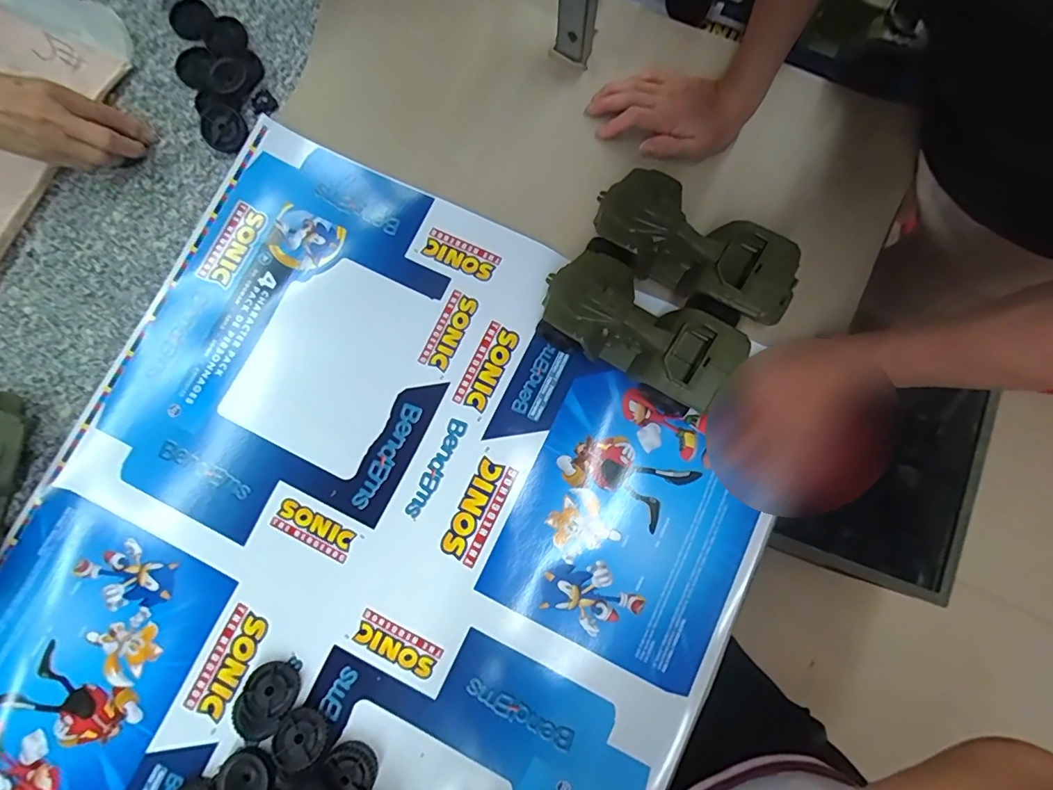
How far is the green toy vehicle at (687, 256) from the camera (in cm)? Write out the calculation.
Edges: (599, 197), (791, 299)
Physical size: about 20.1 cm
Size in the image = sqrt((791 - 599)^2 + (299 - 197)^2) = 217 px
Focal length: about 510 px
Depth = focal length * physical size / size in the image = 510 * 20.1 / 217 = 47.2 cm
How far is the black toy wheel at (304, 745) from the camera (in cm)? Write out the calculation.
Edges: (301, 706), (301, 772)
Physical size: about 5.5 cm
Size in the image = 772 - 706 = 66 px
Depth = focal length * physical size / size in the image = 510 * 5.5 / 66 = 42.5 cm
